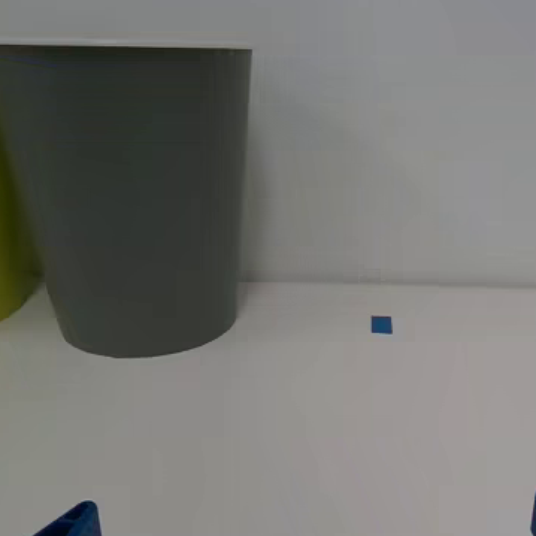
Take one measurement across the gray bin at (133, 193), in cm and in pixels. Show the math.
True span: about 22.9 cm
Opposite edges: (108, 356), (113, 47)
Span in pixels = sqrt((113 - 108)^2 + (356 - 47)^2) = 309 px
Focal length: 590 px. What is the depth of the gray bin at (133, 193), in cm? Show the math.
Depth = focal length * true span / span in pixels = 590 * 22.9 / 309 = 43.7 cm
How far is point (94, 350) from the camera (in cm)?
47.8
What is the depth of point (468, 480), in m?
0.35
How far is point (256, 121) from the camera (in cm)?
56.2
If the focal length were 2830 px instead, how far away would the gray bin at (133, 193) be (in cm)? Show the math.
Depth = focal length * true span / span in pixels = 2830 * 22.9 / 309 = 209.7 cm
